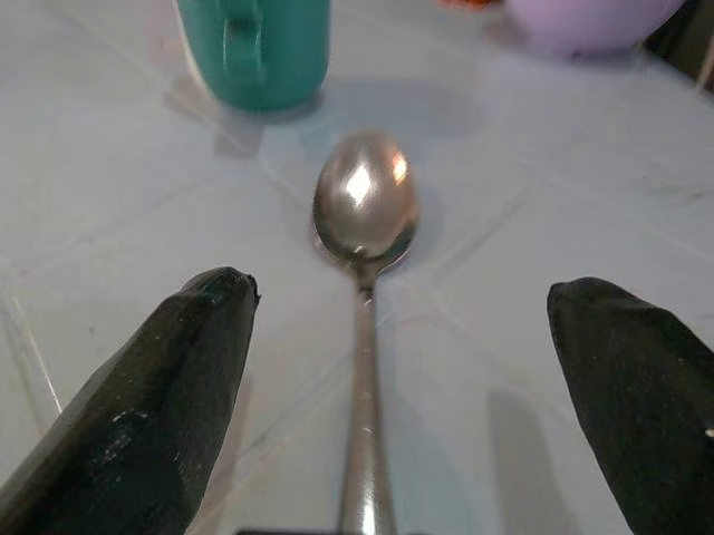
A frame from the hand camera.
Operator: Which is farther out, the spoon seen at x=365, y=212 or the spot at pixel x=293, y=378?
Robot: the spoon seen at x=365, y=212
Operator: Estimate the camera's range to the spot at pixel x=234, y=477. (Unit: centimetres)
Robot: 11.1 cm
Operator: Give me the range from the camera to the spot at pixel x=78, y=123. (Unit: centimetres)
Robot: 23.2 cm
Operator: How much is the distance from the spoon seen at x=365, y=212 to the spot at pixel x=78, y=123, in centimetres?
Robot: 16.9 cm
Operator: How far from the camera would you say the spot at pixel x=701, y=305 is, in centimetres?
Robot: 16.8 cm
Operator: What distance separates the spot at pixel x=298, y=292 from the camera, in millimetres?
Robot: 156 mm
